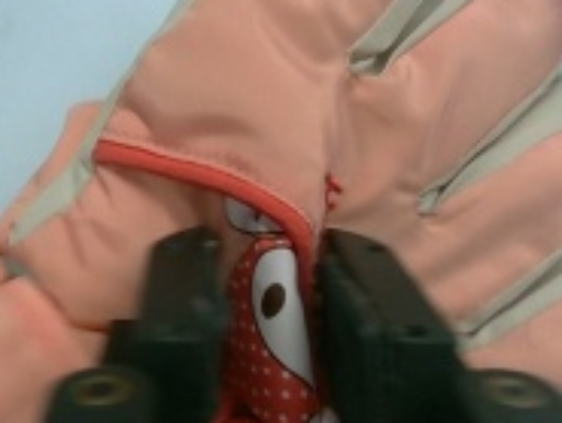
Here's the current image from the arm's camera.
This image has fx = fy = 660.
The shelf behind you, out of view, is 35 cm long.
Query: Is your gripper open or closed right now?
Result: Partly open
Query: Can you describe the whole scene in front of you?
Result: A padded pinkish-orange item that looks like a glove, with pale grey-beige strips between its sections, fills most of the view on a light surface. A red-edged opening in it shows a red, white-dotted material with a printed cartoon eye. My two dark gripper jaws are positioned on either side of that patterned part.
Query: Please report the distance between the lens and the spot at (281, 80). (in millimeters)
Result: In camera coordinates, the spot at (281, 80) has a depth of 114 millimetres.
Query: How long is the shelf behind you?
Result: 35 cm
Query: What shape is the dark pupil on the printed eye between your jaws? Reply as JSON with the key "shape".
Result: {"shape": "oval"}
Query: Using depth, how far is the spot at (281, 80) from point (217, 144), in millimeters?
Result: A straight line from the spot at (281, 80) to point (217, 144) would be 15 millimetres long.
